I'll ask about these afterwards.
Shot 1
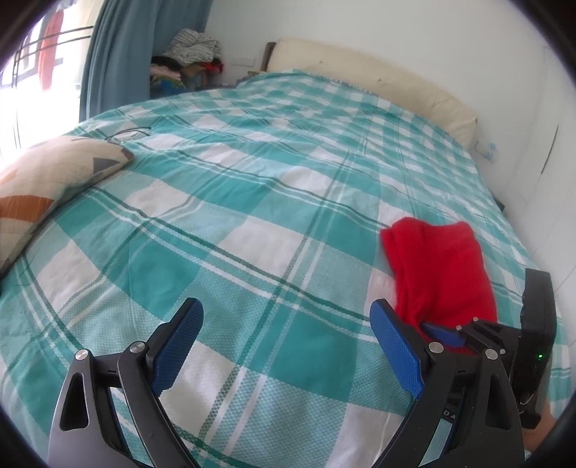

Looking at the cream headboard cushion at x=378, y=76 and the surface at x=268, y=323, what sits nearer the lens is the surface at x=268, y=323.
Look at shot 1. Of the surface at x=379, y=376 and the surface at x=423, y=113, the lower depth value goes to the surface at x=379, y=376.
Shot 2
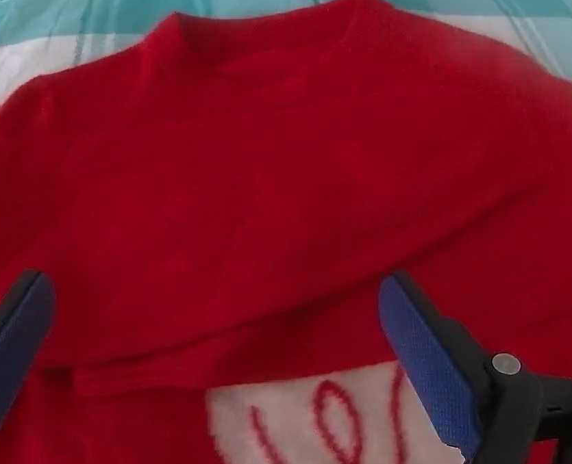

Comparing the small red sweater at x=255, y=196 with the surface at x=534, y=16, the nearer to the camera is the small red sweater at x=255, y=196.
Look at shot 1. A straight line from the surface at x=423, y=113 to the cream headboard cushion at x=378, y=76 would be 0.40 m long.
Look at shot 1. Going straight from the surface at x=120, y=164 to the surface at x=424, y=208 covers 0.62 m.
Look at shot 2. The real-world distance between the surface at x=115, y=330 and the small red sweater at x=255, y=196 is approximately 0.09 m.
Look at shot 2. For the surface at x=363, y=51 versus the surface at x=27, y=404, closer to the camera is the surface at x=27, y=404.
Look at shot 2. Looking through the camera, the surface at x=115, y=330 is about 0.17 m away.
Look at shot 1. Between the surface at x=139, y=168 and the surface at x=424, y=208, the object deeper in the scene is the surface at x=424, y=208.
